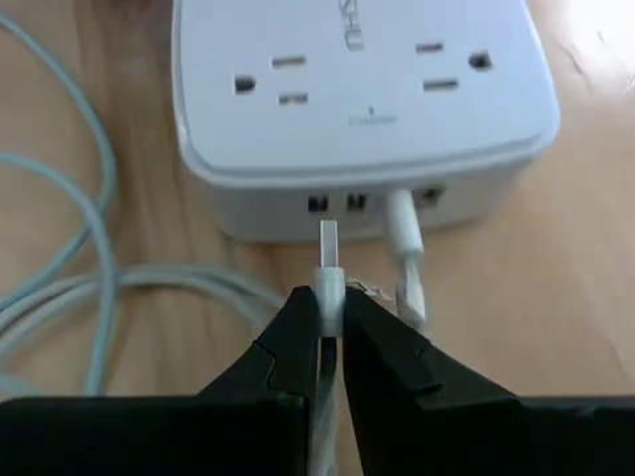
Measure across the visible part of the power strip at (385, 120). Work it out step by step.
Real size ~ 9.0 cm
Edges: (177, 120), (557, 120)
Size in the image = 557 - 177 = 380 px
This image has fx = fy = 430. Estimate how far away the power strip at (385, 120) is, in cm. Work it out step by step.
Depth = focal length * real size / size in the image = 430 * 9.0 / 380 = 10.2 cm
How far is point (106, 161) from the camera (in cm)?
15.2
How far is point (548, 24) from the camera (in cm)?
17.4
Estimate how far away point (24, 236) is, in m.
0.14
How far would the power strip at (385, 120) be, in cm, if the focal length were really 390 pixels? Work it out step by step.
Depth = focal length * real size / size in the image = 390 * 9.0 / 380 = 9.2 cm
